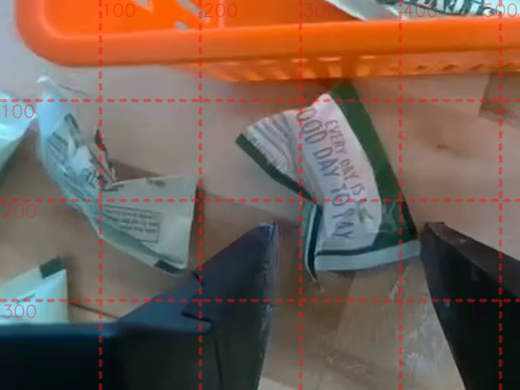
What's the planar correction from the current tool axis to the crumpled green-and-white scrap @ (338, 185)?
0.4 centimetres to the left / 1.3 centimetres up.
